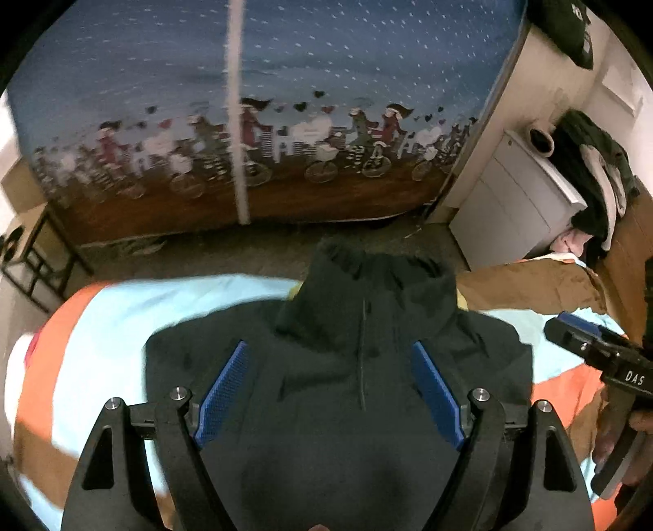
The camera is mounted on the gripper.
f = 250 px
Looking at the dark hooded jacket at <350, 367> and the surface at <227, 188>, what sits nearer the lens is the dark hooded jacket at <350, 367>.
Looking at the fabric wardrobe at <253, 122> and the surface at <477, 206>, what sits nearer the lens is the fabric wardrobe at <253, 122>.
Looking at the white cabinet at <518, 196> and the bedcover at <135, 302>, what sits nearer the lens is the bedcover.
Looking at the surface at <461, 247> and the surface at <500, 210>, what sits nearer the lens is the surface at <500, 210>.
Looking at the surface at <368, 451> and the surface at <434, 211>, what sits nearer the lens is the surface at <368, 451>.
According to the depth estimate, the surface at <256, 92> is 41.7 centimetres from the camera.
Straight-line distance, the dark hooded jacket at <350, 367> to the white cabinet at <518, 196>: 92.6 centimetres.
